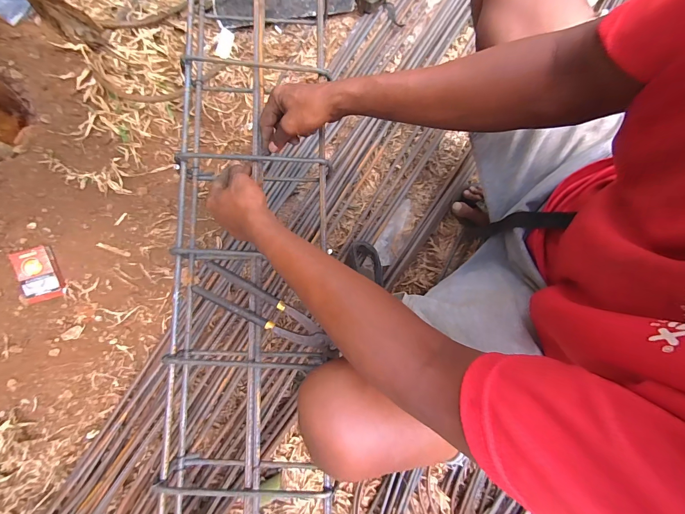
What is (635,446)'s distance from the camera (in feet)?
0.462

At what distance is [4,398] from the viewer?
0.574 metres

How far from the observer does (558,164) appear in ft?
1.534

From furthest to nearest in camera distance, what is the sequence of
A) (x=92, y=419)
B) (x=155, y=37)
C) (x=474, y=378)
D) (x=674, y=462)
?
(x=155, y=37) → (x=92, y=419) → (x=474, y=378) → (x=674, y=462)

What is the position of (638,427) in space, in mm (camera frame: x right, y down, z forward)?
(136, 78, 145)

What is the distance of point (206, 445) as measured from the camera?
2.162ft

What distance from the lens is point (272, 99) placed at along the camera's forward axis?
1.493 ft

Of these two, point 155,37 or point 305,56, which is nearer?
point 155,37

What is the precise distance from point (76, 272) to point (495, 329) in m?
0.741

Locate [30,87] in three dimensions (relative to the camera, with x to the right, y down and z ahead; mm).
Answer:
(-609, -331, 617)

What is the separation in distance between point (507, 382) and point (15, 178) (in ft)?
2.773

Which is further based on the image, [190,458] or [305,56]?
[305,56]

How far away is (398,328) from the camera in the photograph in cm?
26.8

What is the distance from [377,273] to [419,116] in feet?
1.175

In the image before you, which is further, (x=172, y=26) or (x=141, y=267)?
(x=172, y=26)

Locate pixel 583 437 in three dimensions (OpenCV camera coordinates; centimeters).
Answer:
(11.7, 8.8, 15.4)

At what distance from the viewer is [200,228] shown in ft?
2.328

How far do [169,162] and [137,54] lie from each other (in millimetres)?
252

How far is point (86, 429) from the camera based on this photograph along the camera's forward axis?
2.043 feet

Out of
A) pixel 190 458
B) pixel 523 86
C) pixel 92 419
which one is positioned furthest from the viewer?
pixel 92 419

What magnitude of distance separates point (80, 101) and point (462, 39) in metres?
0.916

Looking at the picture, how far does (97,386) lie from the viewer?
0.626 metres

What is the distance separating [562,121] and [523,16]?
0.733 feet
